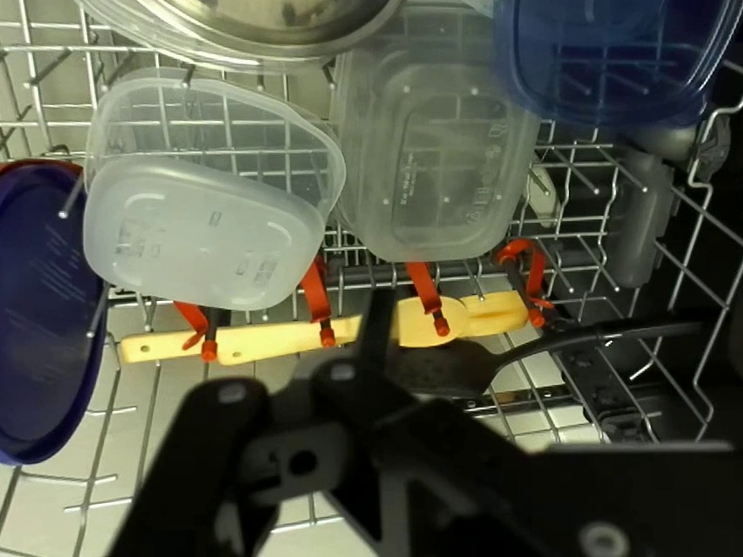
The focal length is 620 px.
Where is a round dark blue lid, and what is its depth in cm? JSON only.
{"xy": [23, 313], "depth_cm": 36.8}
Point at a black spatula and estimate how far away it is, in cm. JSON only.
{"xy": [450, 368], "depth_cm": 55.8}
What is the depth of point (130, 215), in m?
0.39
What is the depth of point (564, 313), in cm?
59.0
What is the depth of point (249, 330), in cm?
49.8
